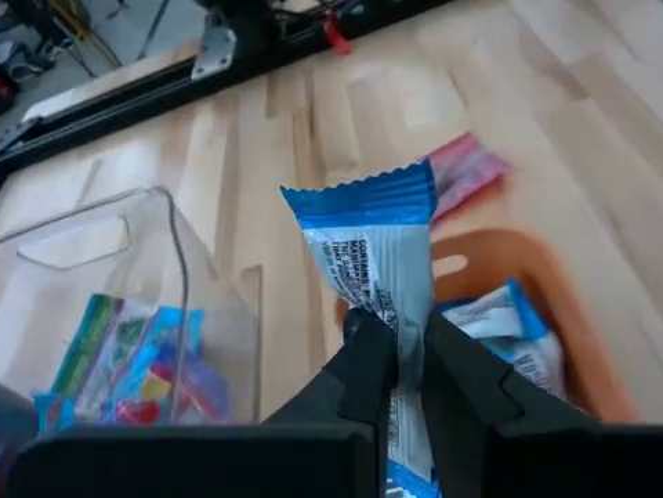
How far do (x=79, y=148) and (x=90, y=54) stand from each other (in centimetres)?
358.5

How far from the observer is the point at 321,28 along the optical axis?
19.35 inches

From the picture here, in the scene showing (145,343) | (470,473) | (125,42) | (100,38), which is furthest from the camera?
(100,38)

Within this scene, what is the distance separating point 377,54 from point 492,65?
4.91 inches

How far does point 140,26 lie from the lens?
138.23 inches

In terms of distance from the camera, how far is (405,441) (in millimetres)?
96

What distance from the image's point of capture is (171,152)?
479 millimetres

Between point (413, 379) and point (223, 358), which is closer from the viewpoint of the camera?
point (413, 379)

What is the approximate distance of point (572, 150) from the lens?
292 millimetres

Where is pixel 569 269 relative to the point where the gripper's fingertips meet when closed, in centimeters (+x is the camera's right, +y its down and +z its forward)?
(11.7, -0.9, 13.4)

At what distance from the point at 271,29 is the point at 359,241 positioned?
477 millimetres

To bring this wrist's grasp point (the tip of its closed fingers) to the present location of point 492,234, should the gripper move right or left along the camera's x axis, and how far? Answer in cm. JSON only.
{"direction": "right", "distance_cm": 5.9}

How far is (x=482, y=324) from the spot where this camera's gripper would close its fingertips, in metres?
0.105

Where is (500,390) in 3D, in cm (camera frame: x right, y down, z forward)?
(2.6, 2.1, 6.6)

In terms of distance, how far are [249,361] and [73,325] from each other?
0.173 meters

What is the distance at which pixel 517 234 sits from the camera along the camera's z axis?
0.656 feet

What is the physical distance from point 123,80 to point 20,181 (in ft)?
0.603

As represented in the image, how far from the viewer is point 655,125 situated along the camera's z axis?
0.917 feet

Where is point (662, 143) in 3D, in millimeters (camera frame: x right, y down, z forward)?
(211, -67, 269)

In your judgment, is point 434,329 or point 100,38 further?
point 100,38

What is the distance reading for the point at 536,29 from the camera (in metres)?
0.386

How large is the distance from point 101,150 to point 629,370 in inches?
22.02

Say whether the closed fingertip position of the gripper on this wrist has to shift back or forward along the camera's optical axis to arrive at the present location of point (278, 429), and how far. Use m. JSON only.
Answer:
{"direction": "back", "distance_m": 0.072}

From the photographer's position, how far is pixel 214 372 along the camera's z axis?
0.241 meters

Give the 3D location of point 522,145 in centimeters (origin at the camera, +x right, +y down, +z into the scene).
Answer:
(13.7, -7.3, 31.0)

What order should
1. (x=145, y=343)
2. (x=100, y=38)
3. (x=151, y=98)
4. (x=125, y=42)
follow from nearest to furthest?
1. (x=145, y=343)
2. (x=151, y=98)
3. (x=125, y=42)
4. (x=100, y=38)

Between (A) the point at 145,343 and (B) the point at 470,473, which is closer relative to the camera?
(B) the point at 470,473
